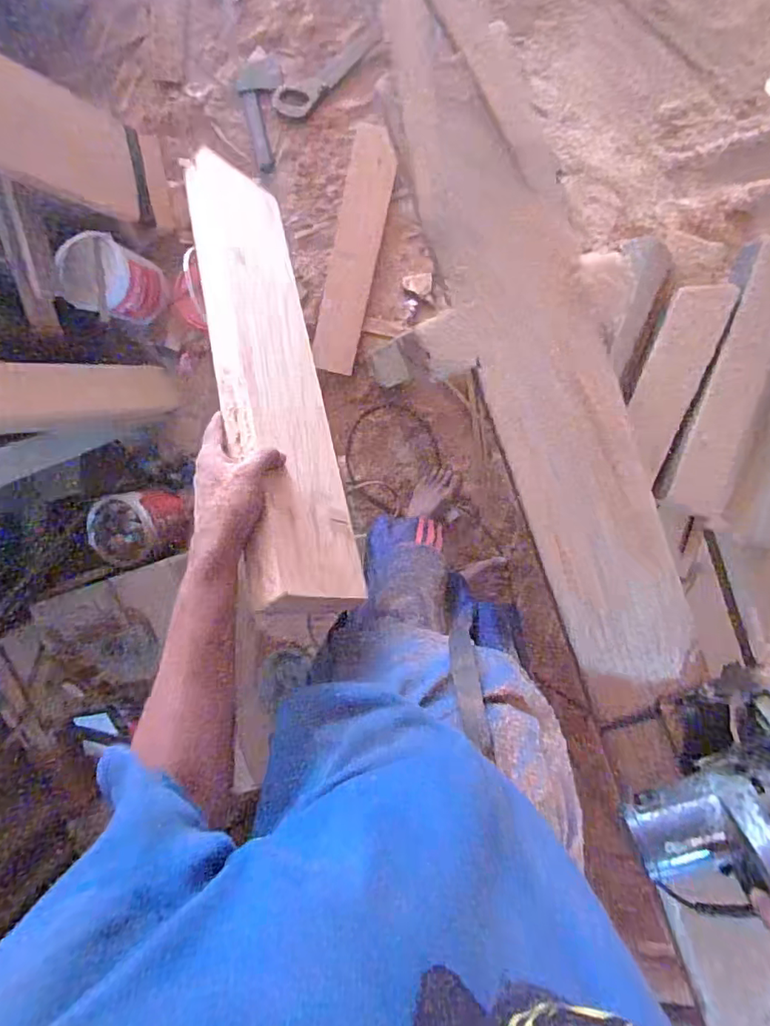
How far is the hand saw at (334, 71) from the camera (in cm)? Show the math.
Edge pixels: (274, 111), (380, 36)
True size ~ 31.7 cm
Apparent size = sqrt((380 - 274)**2 + (111 - 36)**2) = 130 px
Focal length ~ 530 px
Distance from the camera = focal length * true size / apparent size = 530 * 31.7 / 130 = 129.2 cm
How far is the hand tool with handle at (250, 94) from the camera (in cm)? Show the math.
Edge pixels: (269, 55), (259, 173)
True size ~ 30.8 cm
Apparent size = sqrt((269 - 259)**2 + (173 - 55)**2) = 118 px
Distance from the camera = focal length * true size / apparent size = 530 * 30.8 / 118 = 138.3 cm
